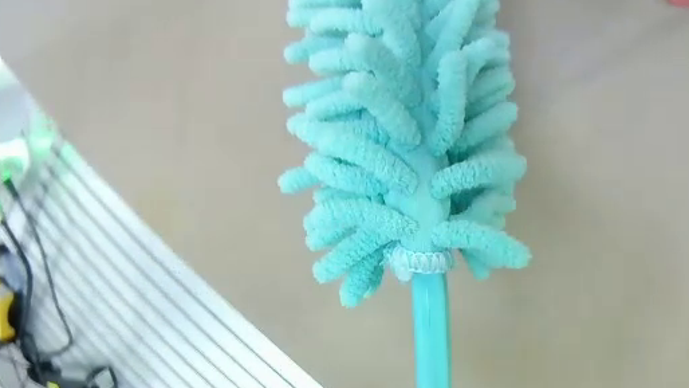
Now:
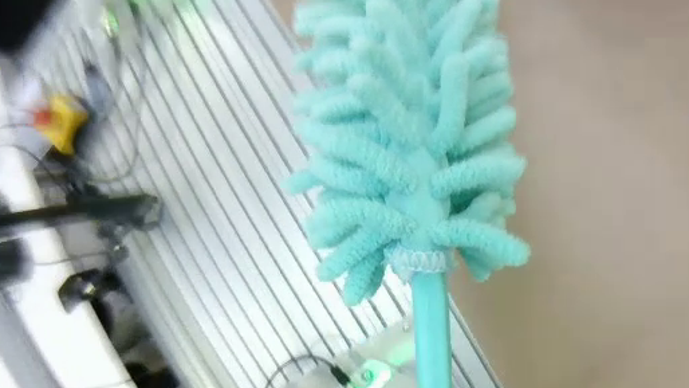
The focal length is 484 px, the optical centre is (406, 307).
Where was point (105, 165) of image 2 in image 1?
[49, 337]
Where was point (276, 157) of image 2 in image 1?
[198, 307]
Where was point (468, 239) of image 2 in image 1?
moved
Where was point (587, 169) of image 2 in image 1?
[523, 294]
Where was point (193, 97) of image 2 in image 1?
[99, 259]
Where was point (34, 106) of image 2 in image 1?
out of view
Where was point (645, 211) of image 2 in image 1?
[607, 322]
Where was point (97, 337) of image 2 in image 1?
out of view
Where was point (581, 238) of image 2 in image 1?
[535, 372]
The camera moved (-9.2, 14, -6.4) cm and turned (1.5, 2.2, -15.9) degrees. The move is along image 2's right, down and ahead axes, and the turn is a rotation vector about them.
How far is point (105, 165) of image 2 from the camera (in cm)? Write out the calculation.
Same point in image 1: (49, 337)
Lens distortion: too large to triangulate
Depth by eye ≈ 67.5 cm
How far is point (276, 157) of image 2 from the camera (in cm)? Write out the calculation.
Same point in image 1: (198, 307)
Lens distortion: too large to triangulate
Depth by eye ≈ 60.3 cm
